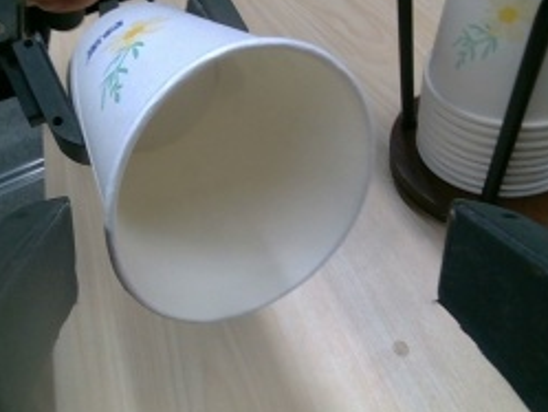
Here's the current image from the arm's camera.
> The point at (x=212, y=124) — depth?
Its depth is about 16.0 centimeters.
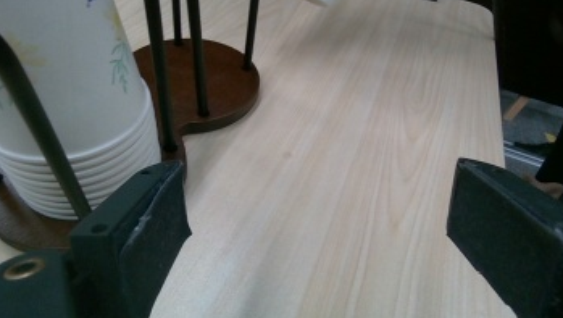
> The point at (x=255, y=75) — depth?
Its depth is about 27.8 centimeters.
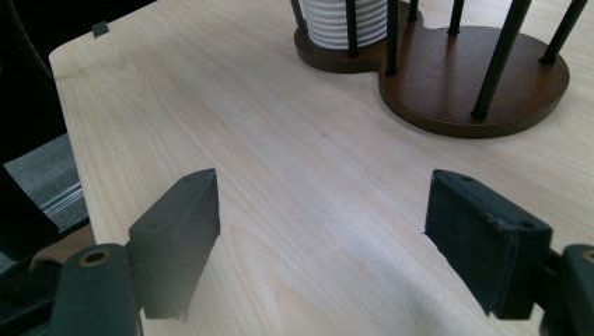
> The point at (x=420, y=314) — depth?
Its depth is about 12.2 centimeters.
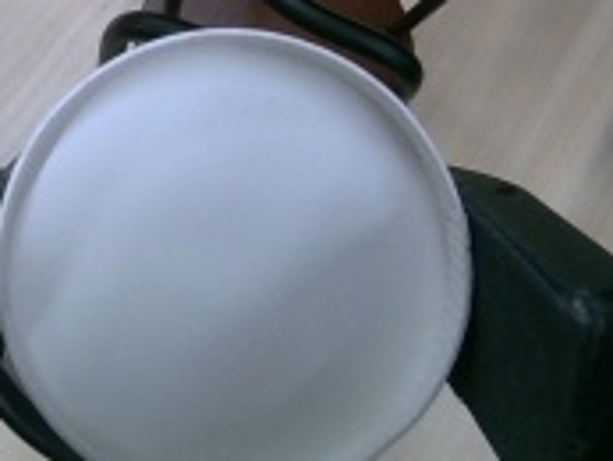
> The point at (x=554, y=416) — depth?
Its depth is about 8.1 centimeters.
